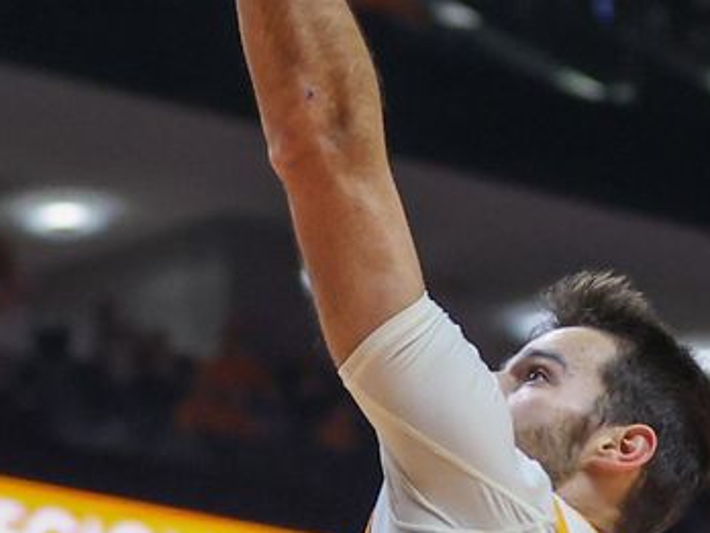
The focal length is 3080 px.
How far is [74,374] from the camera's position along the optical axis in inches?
463

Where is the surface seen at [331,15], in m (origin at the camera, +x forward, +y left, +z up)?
(2.89, 0.02, 0.24)

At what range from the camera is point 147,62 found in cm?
1349

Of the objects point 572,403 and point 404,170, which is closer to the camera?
point 572,403

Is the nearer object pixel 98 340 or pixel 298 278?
pixel 98 340

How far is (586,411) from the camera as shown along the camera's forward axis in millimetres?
3370

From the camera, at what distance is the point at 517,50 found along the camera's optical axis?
14.1 meters

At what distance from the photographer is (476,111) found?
1430 centimetres

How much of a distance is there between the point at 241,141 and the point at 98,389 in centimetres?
297

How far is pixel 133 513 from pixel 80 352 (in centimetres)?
459

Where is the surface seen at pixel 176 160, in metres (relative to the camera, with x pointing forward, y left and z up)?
(14.88, 0.86, 0.51)

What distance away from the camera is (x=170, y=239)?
54.5 ft

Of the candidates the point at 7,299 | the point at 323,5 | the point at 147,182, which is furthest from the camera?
the point at 147,182

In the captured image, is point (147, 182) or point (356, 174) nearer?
point (356, 174)

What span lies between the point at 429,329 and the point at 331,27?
30 centimetres

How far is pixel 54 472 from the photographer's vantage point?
10949 millimetres

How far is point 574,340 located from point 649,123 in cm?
1121

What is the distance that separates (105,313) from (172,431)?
2.18 m

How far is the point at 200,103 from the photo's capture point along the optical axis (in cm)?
1371

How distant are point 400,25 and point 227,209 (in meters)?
2.81

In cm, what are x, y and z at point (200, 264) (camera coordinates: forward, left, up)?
(1639, 82, 1)

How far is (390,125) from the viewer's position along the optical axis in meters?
14.2

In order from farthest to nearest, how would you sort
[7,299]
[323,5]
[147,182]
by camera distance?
[147,182] > [7,299] > [323,5]
